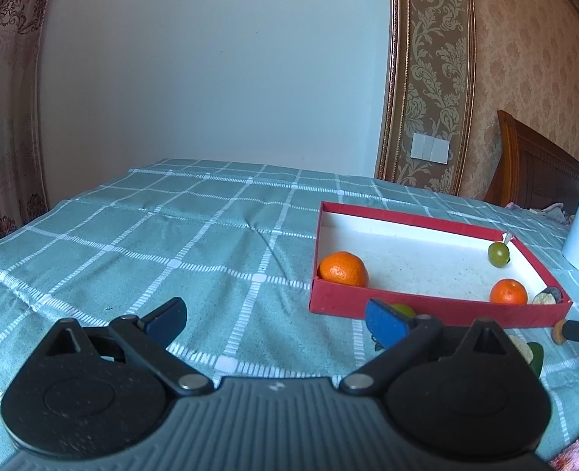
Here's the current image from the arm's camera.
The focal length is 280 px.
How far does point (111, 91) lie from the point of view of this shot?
70.4 cm.
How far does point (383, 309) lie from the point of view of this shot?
12.1 cm.
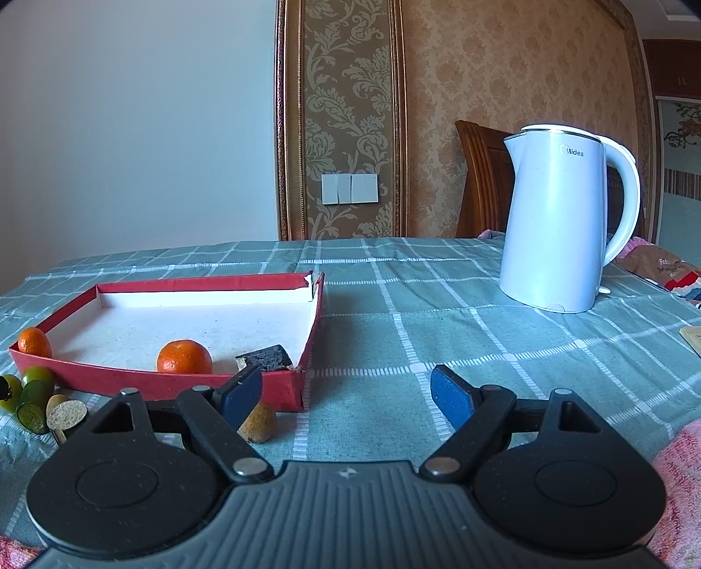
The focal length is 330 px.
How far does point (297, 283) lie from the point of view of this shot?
37.1 cm.
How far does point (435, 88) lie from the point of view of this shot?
95.9 cm.
